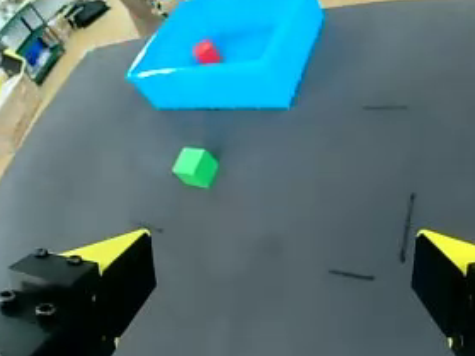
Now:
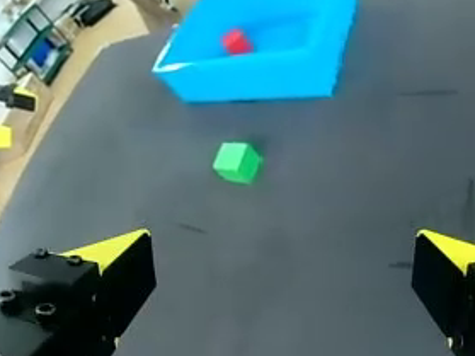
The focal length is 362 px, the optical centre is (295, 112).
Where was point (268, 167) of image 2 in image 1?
[224, 173]
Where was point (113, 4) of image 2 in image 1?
[106, 6]
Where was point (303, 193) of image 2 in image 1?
[256, 199]
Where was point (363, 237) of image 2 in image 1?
[307, 244]
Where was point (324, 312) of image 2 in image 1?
[266, 314]
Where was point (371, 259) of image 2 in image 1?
[314, 266]
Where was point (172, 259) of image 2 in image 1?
hidden
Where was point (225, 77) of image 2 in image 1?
[192, 86]
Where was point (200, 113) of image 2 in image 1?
[170, 119]
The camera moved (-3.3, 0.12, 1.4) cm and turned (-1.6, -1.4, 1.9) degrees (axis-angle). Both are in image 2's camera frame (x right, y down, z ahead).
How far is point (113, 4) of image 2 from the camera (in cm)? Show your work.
Same point in image 1: (106, 6)
Lens distortion: too large to triangulate
Estimated depth: about 357.1 cm
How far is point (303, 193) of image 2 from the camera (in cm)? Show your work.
Same point in image 1: (256, 199)
Lens distortion: small
With the camera's turn undone = (256, 199) rotated by (1.6, 1.4, -1.9) degrees = (268, 189)
Parallax in x = 268 - 303 = -35 px
Pixels from centre = 268 - 295 = -27 px
Depth = (focal length * move right - pixels from centre * move ahead) / parallax = (362 * (-3.3) - (-27) * 1.4) / (-35) = (-1194.6 - (-37.8)) / (-35) = -1156.8 / (-35) = 33.1 cm
